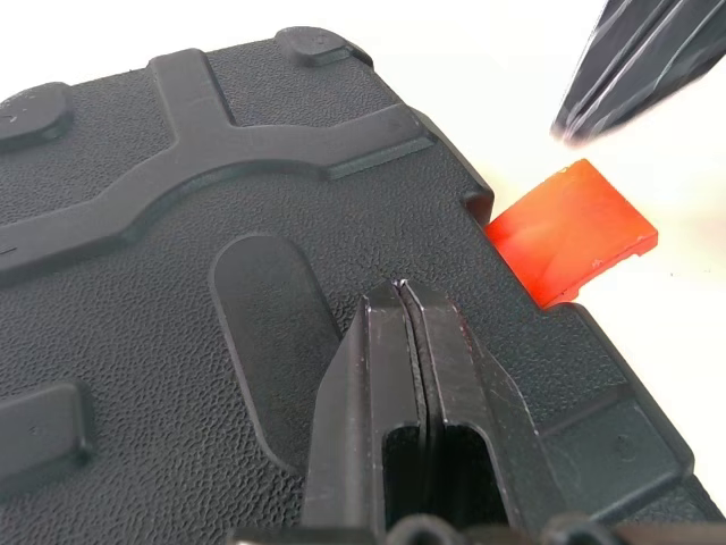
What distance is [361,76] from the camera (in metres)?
0.15

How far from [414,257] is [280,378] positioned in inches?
1.76

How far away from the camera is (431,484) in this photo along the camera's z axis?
2.39 inches

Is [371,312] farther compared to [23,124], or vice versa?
[23,124]

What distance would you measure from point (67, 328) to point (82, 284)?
0.01 meters

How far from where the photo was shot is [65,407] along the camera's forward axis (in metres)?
0.09

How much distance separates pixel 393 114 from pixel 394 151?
0.01m

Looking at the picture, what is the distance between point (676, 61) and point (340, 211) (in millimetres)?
81

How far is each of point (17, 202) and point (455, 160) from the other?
4.82 inches

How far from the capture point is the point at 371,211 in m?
0.12

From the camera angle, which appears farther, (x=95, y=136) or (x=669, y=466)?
(x=95, y=136)

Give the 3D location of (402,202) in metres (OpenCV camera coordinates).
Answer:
(0.011, -0.020, 0.123)

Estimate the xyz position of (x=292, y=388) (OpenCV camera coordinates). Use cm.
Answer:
(-1.5, 2.4, 9.3)

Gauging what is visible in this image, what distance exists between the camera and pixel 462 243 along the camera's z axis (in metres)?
0.12

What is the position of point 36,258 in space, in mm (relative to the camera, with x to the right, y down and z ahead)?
(-79, -4, 107)

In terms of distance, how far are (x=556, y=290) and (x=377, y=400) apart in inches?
2.69

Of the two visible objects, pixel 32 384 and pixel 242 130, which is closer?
pixel 32 384

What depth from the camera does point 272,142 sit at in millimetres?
129

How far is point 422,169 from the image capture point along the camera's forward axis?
0.13 m

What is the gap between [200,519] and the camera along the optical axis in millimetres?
81

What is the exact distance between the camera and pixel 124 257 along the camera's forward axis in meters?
0.11
